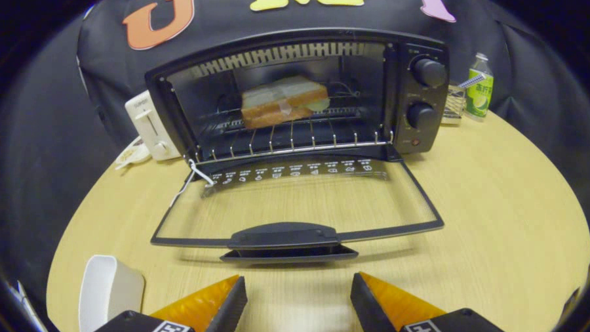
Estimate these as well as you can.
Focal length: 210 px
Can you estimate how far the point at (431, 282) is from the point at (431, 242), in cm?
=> 4.7
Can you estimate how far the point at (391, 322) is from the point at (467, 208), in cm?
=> 20.1
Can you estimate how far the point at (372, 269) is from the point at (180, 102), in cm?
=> 28.7
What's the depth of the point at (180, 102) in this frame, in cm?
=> 21.7
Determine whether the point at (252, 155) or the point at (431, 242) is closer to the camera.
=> point at (431, 242)
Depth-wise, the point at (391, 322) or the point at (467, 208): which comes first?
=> point at (391, 322)
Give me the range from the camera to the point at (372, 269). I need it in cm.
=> 14.8
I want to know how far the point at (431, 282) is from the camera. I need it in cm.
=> 12.3
